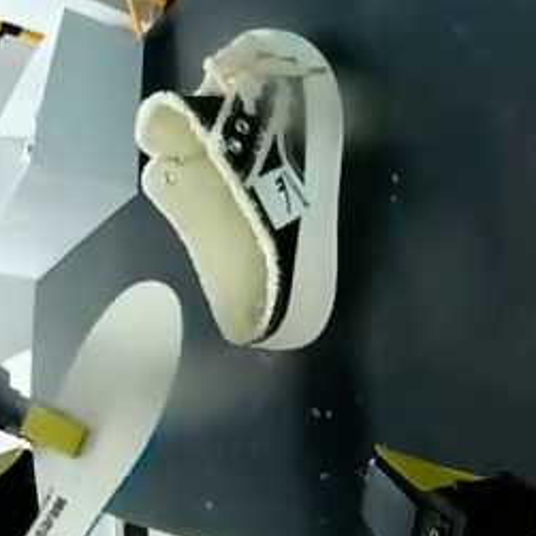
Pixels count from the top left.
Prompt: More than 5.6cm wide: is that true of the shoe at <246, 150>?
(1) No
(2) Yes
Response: 2

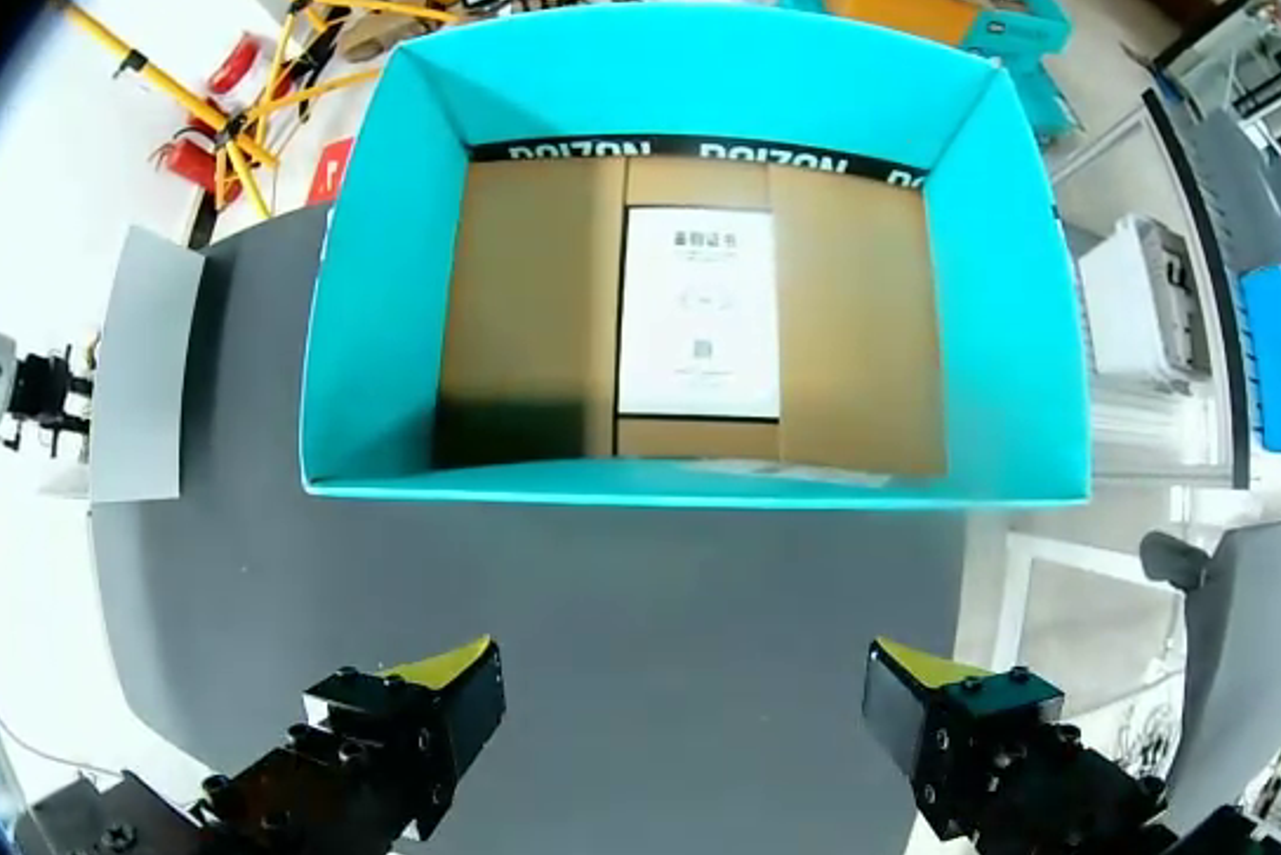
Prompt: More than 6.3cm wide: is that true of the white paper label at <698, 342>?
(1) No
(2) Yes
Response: 2

